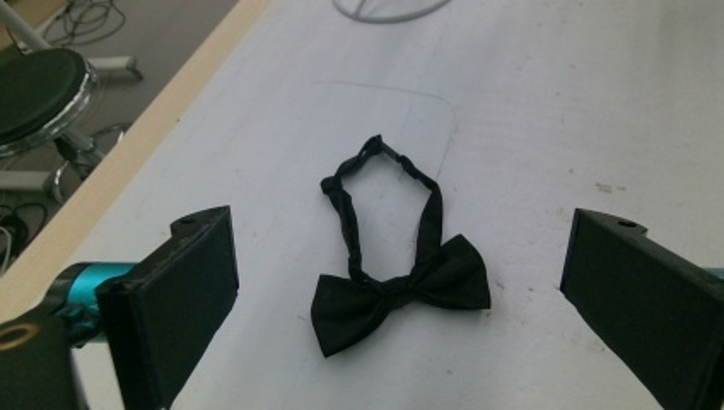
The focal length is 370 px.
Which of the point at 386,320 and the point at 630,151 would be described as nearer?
the point at 386,320

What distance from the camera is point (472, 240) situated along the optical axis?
0.23 meters

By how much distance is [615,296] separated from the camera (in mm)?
67

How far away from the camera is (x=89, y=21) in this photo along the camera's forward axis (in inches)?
74.35

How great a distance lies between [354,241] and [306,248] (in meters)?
0.04

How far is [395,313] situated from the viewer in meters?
0.21

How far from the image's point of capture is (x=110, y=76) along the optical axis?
155.1cm

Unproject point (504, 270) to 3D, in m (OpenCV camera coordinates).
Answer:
(0.082, 0.038, 0.213)

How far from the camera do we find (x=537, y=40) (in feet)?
0.99

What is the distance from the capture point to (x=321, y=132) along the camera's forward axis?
11.64 inches

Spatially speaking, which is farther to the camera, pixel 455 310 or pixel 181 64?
pixel 181 64

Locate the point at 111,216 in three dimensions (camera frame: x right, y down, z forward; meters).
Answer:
(-0.200, 0.009, 0.294)

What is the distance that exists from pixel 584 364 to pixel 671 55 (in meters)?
0.24

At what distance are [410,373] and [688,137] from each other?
0.751ft

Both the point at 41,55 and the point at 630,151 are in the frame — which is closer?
the point at 630,151

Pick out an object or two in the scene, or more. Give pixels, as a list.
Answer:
- bow tie (402, 291)

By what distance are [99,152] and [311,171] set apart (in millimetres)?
1046

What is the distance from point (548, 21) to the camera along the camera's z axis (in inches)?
12.29
